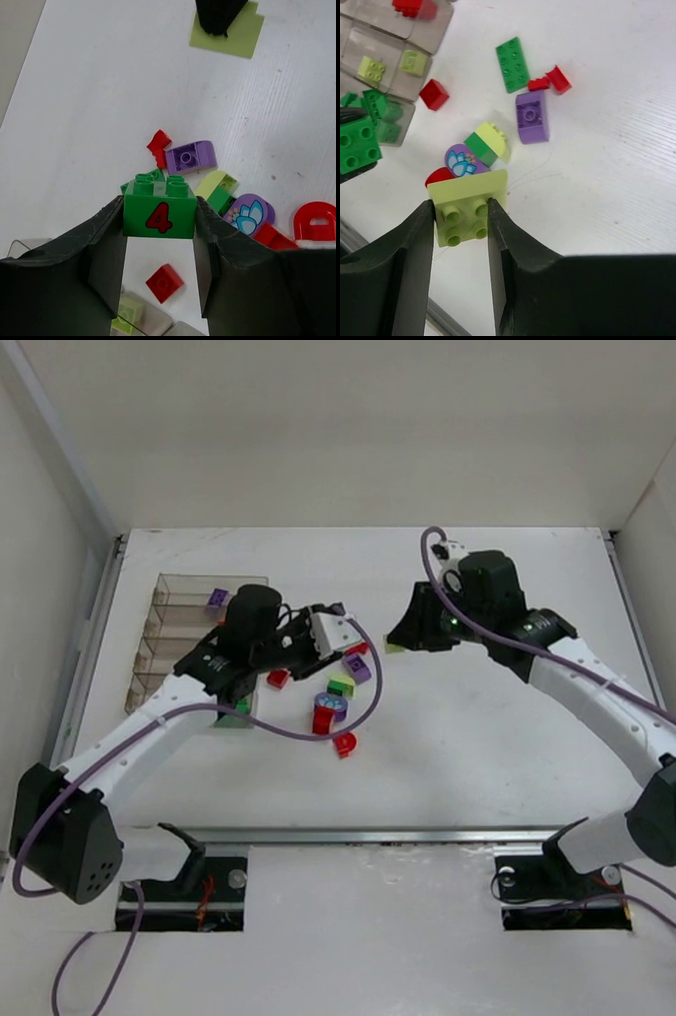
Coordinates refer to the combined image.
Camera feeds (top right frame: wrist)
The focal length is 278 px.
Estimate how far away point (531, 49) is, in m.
0.343
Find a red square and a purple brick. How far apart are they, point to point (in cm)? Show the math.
Red square: pixel (434, 94), depth ≈ 39.5 cm
Purple brick: pixel (532, 115), depth ≈ 33.0 cm
Gap in the image plane ≈ 13.4 cm
Depth gap = 39.5 - 33.0 = 6.5 cm
Straight-line distance = √(gap in the image plane² + depth gap²) = √(13.4² + 6.5²) = 14.9 cm
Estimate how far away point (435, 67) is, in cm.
41.9
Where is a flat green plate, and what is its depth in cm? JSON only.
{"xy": [512, 64], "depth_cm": 34.7}
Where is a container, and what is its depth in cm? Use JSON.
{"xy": [362, 31], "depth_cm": 50.3}
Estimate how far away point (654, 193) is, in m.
0.279
